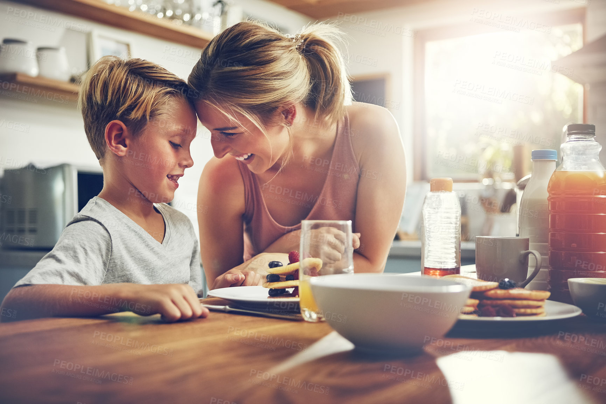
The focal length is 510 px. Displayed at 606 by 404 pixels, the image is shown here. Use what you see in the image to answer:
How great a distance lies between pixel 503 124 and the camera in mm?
3645

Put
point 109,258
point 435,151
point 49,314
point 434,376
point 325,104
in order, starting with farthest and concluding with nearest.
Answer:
point 435,151 → point 325,104 → point 109,258 → point 49,314 → point 434,376

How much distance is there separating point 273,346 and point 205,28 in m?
2.82

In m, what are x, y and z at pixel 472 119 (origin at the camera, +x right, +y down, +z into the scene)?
(1.26, -0.61, 3.77)

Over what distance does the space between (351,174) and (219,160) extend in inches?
15.3

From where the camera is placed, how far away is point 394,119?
1.50 m

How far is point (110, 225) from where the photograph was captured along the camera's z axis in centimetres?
104

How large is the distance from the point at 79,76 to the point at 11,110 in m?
0.34

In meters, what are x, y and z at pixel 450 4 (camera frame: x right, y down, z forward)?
(1.07, -1.43, 3.67)

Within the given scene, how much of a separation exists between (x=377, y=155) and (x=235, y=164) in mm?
418

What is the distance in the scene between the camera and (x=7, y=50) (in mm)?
2158

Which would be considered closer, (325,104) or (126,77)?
(126,77)

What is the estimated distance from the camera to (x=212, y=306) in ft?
2.58

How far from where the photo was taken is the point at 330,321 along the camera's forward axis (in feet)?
1.71

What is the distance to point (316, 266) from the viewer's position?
2.24ft

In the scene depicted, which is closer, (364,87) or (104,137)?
(104,137)

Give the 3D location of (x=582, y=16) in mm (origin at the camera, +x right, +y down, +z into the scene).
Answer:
(1857, -1233, 3371)

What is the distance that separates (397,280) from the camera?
0.60m

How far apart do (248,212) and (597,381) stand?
46.3 inches

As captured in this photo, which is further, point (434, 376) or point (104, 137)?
point (104, 137)

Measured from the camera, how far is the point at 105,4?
2.39 m

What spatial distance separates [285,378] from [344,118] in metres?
1.14

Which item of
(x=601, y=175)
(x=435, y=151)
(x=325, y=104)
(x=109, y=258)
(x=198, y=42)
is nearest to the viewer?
(x=601, y=175)
